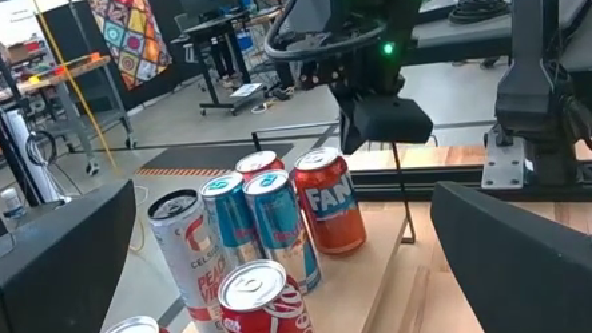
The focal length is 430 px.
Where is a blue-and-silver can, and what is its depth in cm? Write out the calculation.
Position in the image: (285, 238)
Opposite edges: (262, 173), (302, 292)
Size in the image = √((302 - 262)² + (292 - 173)²) = 126 px
Real size ≈ 13.9 cm
Depth = focal length · real size / size in the image = 430 · 13.9 / 126 = 47.4 cm
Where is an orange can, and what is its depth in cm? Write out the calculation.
Position in the image: (324, 181)
Opposite edges: (312, 150), (345, 253)
Size in the image = √((345 - 312)² + (253 - 150)²) = 108 px
Real size ≈ 13.0 cm
Depth = focal length · real size / size in the image = 430 · 13.0 / 108 = 51.8 cm
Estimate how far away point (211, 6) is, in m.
4.424
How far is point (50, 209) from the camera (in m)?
3.293
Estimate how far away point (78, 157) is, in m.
4.702
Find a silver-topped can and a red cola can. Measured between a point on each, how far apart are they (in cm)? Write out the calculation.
Silver-topped can: at (181, 221), depth ≈ 41.2 cm
Red cola can: at (266, 318), depth ≈ 30.5 cm
Gap across the image ≈ 8.8 cm
Depth gap = 41.2 - 30.5 = 10.7 cm
Distance = √(gap across the image² + depth gap²) = √(8.8² + 10.7²) = 13.9 cm
